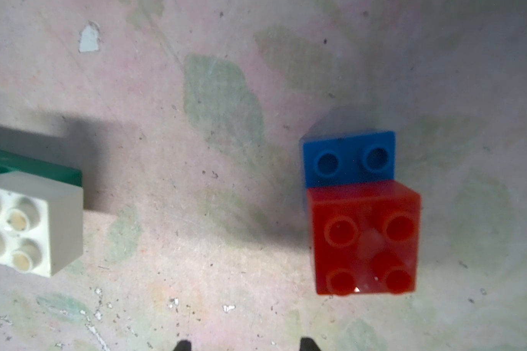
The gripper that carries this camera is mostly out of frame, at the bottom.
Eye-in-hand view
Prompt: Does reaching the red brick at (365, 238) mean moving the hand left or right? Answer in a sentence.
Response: To center on the red brick at (365, 238), the arm must translate right.

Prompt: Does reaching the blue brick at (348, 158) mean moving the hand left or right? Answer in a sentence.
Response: To center on the blue brick at (348, 158), the arm must translate right.

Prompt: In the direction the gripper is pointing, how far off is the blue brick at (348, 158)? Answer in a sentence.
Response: For the fingertips to be even with the blue brick at (348, 158), the arm must advance 1.0 inches.

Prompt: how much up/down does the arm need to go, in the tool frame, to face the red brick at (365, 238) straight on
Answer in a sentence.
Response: For the arm to point straight at the red brick at (365, 238), its up/down shift in the gripper's own frame is 1.6 inches up.

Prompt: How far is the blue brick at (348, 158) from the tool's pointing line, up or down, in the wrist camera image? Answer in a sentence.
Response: Seen from the wrist camera, the blue brick at (348, 158) sits off the gripper axis vertically, at 2.3 inches up.

